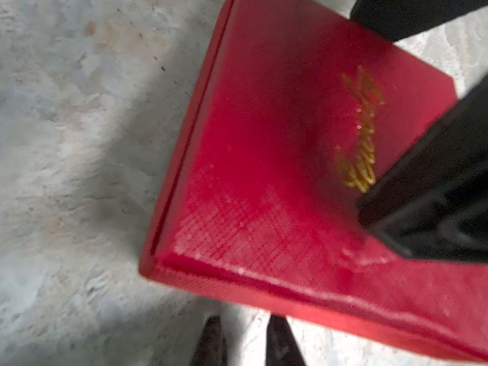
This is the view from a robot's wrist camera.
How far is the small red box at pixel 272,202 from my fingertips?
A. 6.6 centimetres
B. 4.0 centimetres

B

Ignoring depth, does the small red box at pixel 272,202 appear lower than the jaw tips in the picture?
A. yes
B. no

B

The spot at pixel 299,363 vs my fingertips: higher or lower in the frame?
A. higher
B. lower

B

